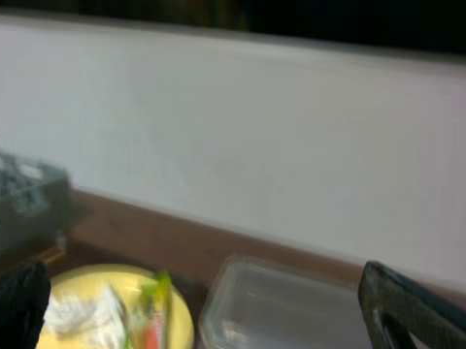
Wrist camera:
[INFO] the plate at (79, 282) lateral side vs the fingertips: Left
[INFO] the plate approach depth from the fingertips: 0.24 m
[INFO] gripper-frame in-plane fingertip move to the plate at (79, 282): Left 0.16 m / down 0.23 m
